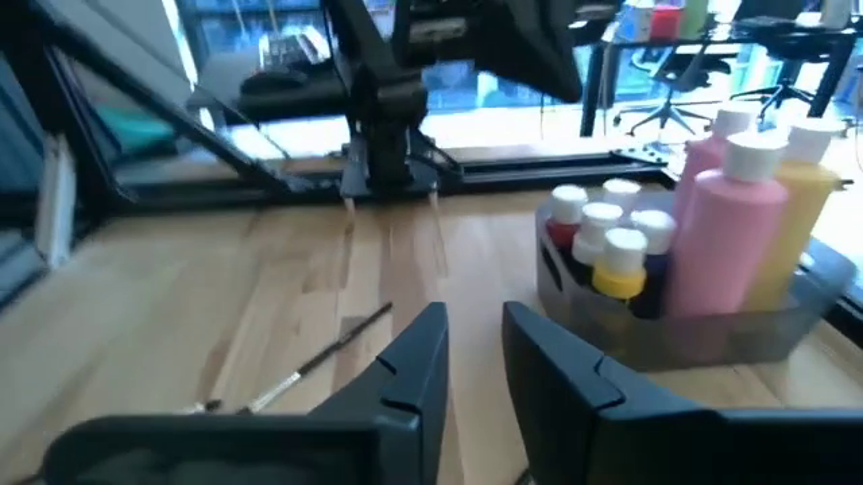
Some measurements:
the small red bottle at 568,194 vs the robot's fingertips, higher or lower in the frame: higher
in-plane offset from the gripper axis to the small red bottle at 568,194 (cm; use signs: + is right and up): [9, -3]
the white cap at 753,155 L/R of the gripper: right
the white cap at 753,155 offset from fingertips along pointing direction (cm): 15
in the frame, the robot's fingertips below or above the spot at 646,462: above
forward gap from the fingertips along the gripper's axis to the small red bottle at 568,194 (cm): 24
